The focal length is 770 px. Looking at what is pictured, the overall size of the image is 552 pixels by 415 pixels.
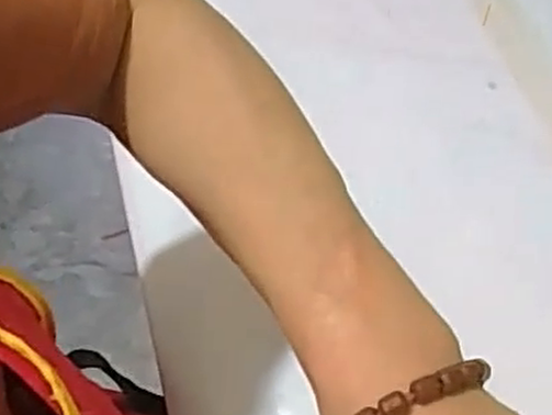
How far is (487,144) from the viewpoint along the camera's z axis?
55.5 centimetres

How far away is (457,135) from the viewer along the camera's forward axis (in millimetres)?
567

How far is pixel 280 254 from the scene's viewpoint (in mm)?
270

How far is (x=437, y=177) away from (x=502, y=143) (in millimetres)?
55

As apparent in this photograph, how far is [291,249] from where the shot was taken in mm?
269

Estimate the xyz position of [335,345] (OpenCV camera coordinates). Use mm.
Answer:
(20, 44, 250)

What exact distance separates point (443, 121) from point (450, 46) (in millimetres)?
70

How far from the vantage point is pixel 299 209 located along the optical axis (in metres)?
0.279

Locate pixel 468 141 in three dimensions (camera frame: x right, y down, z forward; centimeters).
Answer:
(14.4, -4.9, 56.1)

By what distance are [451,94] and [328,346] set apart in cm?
37.5

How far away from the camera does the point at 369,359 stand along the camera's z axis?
9.59 inches

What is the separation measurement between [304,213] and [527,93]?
1.152 feet

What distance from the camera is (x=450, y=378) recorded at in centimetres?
23.9

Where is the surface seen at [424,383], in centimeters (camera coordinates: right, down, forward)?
(4.6, 5.4, 23.5)

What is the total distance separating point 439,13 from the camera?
2.033 ft

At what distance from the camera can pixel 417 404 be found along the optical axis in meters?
0.235
